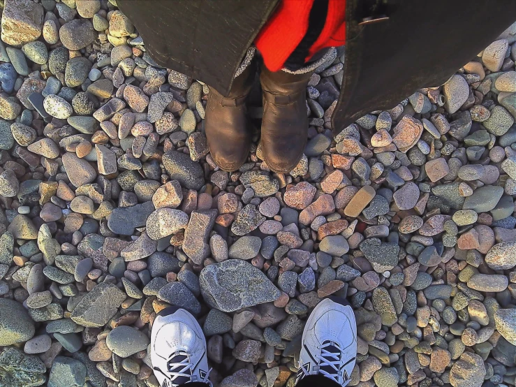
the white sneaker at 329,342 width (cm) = 11.1
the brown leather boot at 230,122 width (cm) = 8.6
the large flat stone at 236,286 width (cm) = 10.4
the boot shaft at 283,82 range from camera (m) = 0.839
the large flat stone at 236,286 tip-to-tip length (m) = 0.163
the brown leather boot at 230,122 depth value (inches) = 37.2
